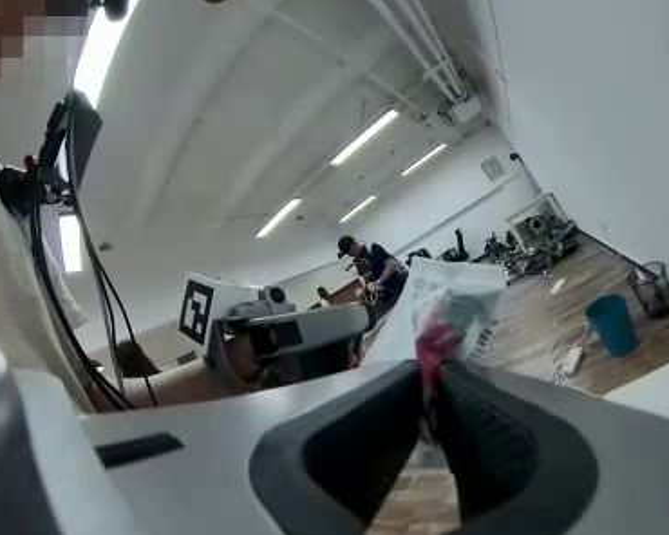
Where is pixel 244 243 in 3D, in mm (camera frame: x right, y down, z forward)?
(-1837, -470, 5783)

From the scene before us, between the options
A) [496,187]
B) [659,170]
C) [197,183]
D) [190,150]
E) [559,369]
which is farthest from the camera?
[496,187]

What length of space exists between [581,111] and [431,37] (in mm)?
1718

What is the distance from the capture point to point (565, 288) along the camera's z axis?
2065 millimetres

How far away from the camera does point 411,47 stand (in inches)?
80.39

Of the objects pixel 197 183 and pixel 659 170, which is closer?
pixel 659 170

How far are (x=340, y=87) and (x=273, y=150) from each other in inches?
56.70

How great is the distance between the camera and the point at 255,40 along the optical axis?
2.409m

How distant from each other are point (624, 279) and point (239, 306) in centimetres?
258.1

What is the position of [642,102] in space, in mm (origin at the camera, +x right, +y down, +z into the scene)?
(994, -555, 420)

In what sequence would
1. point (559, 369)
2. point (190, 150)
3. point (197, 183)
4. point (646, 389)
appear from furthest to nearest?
point (197, 183)
point (190, 150)
point (559, 369)
point (646, 389)

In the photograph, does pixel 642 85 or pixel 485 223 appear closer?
pixel 642 85

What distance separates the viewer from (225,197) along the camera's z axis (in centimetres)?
476.6

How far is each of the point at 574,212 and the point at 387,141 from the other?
12.503 ft

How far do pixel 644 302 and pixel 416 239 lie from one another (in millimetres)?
5162

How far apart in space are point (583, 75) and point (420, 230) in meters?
5.300

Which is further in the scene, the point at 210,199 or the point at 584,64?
the point at 210,199

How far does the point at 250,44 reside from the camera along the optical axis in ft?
7.973

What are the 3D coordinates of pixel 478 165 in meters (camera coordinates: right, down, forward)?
(2.960, -2.177, 4.939)

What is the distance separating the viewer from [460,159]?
512.7cm

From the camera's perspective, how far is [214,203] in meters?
4.765

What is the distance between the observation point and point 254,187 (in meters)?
4.828

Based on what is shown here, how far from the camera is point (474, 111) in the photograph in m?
3.910
